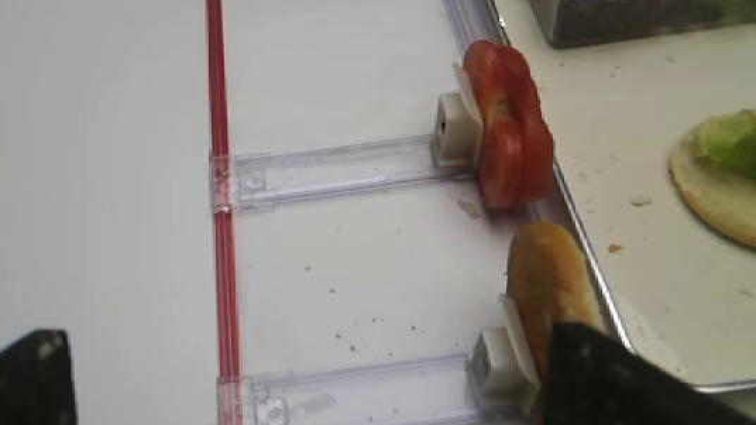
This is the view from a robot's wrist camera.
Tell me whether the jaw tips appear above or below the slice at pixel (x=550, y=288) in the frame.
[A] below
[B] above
[A] below
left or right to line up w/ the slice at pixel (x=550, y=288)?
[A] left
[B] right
[B] right
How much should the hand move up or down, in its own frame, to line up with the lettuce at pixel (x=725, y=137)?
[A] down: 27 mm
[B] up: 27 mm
[A] down: 27 mm
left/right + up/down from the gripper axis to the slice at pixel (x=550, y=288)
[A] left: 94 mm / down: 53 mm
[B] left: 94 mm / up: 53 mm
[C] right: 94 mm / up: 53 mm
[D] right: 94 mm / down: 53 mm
[D] right: 94 mm / down: 53 mm
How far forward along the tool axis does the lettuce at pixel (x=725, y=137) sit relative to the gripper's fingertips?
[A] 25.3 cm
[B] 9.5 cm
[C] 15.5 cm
[A] 25.3 cm
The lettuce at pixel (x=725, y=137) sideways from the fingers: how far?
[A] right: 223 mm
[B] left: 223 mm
[A] right: 223 mm
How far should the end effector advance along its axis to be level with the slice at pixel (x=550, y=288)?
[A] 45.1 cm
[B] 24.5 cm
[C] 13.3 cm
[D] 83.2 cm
[C] 13.3 cm
